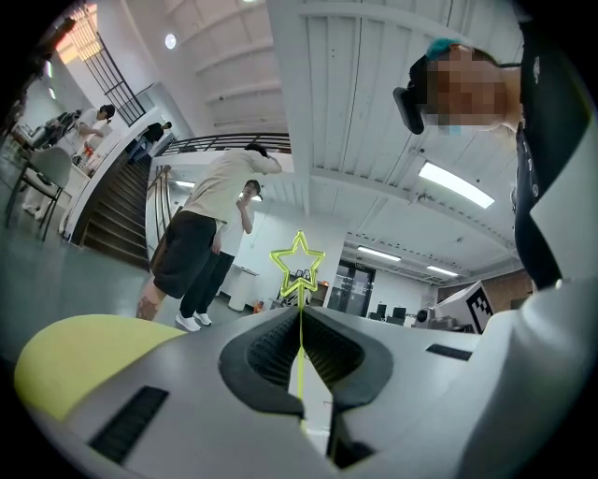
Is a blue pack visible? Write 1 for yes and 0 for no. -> 0
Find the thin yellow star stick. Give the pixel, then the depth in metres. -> 297,267, 2.81m
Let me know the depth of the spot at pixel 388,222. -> around 2.68m
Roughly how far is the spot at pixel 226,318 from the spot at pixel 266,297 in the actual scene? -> around 1.02m
